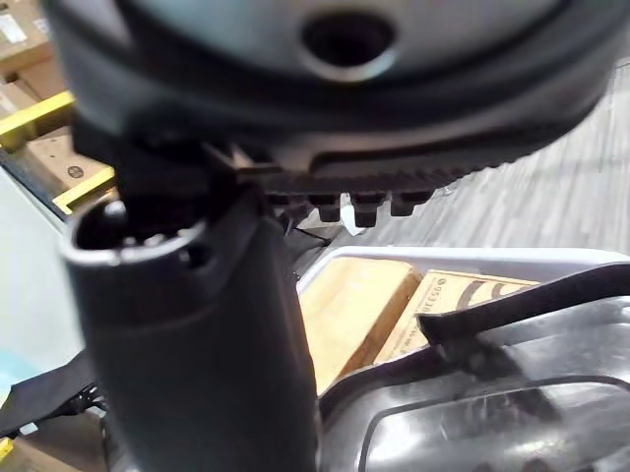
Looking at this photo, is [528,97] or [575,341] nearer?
[528,97]

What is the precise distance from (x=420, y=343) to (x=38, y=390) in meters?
1.505

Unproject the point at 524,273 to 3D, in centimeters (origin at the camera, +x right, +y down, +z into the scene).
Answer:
(18.5, 2.9, 26.9)

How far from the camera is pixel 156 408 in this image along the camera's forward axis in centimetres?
6.1

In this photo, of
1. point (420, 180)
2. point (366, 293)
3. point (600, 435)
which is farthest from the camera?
point (366, 293)

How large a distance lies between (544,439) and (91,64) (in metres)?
0.248

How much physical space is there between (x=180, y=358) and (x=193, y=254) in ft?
0.069

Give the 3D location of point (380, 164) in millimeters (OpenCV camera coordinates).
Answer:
(13, -16, 62)

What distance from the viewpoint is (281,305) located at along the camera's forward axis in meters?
0.073

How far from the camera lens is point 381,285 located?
1.136 feet

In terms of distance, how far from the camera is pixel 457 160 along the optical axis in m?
0.061

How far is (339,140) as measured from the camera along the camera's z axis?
0.055 metres

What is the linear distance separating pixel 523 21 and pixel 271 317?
0.070 m

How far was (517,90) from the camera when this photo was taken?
50 millimetres

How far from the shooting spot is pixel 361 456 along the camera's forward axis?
0.709 ft

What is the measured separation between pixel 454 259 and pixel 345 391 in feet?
0.591

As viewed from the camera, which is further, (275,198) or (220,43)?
(275,198)

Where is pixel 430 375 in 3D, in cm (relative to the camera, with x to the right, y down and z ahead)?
(8.5, 10.3, 23.0)

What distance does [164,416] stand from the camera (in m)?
0.062

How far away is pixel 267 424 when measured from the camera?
72mm

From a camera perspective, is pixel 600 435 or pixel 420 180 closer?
pixel 420 180

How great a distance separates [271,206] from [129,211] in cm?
3.0

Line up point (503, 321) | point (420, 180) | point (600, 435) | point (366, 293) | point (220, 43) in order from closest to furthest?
point (220, 43)
point (420, 180)
point (600, 435)
point (503, 321)
point (366, 293)
